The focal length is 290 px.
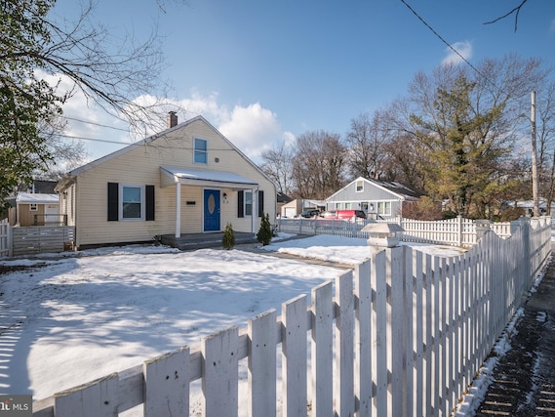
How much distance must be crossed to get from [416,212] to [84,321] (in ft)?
76.3

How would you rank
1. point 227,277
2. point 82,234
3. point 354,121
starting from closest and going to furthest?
1. point 227,277
2. point 82,234
3. point 354,121

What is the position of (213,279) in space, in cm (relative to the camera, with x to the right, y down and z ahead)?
(-131, 144, 590)

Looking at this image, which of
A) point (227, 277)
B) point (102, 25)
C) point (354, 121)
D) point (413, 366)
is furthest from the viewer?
point (354, 121)

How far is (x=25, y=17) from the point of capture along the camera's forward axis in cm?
477

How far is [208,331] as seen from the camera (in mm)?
3535

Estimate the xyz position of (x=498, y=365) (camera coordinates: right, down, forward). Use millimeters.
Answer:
(2440, 1732, 3220)

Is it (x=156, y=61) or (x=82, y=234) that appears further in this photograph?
(x=82, y=234)

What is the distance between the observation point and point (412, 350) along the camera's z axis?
6.71ft

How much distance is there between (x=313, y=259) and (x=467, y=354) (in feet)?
19.7

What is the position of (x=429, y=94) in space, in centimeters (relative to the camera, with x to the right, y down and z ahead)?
(1170, -878, 2246)

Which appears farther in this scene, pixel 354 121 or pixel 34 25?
pixel 354 121

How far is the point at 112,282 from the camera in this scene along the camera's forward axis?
5665mm

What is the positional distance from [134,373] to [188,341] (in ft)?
8.83

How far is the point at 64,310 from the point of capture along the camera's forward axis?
4294 millimetres

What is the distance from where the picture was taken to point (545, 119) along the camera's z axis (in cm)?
2458

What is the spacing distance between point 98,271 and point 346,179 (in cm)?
4375

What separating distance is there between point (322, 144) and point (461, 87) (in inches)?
1156

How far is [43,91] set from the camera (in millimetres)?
5112

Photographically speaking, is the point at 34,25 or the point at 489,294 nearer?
the point at 489,294

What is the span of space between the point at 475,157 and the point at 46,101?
20473 millimetres

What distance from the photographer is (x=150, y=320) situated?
12.7 feet

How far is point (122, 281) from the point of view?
18.9 ft
